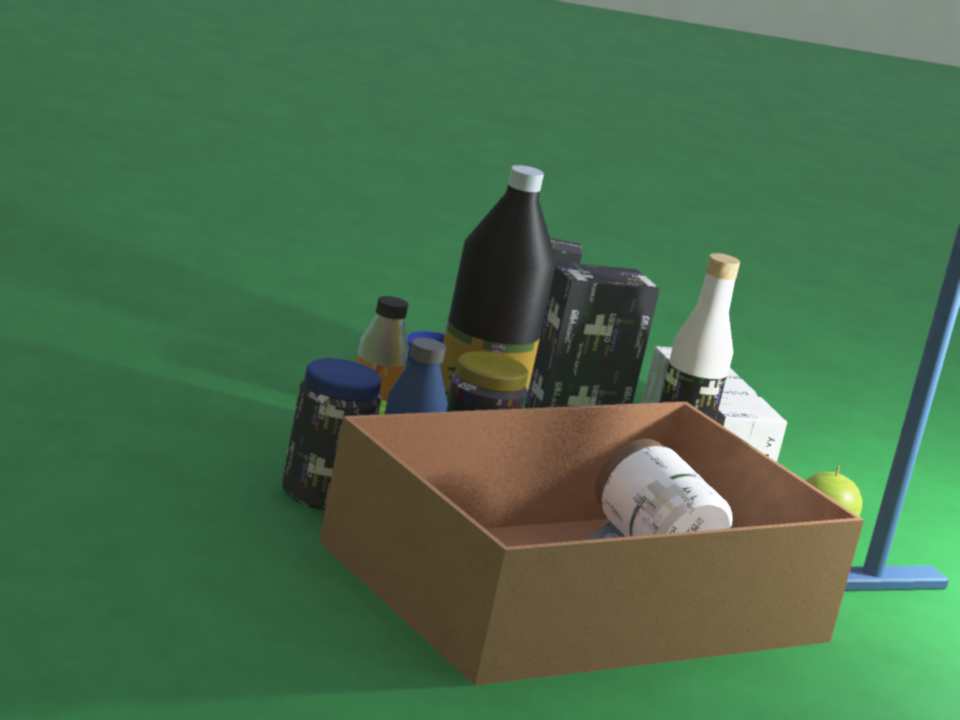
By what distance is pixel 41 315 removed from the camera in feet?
8.069

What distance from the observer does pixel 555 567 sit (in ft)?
6.128

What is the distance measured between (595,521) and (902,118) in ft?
7.479

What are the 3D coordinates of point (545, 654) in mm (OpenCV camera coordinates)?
(53, 237, 1900)

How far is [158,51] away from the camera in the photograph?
11.997ft

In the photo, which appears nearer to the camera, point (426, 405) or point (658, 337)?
point (426, 405)

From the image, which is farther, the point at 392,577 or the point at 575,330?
the point at 575,330

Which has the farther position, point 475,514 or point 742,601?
point 475,514

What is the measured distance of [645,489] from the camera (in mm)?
2059

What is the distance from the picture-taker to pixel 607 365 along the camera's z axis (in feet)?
7.889

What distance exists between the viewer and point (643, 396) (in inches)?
101.30

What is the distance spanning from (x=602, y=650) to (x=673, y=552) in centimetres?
9.9

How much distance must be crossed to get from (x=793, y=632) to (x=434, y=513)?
1.175 ft

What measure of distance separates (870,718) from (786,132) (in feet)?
7.146

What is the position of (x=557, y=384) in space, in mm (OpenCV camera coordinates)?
(79, 25, 2394)

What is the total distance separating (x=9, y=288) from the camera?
8.257ft

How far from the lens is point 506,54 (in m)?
4.156

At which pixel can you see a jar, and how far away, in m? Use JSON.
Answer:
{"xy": [323, 424], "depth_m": 2.101}
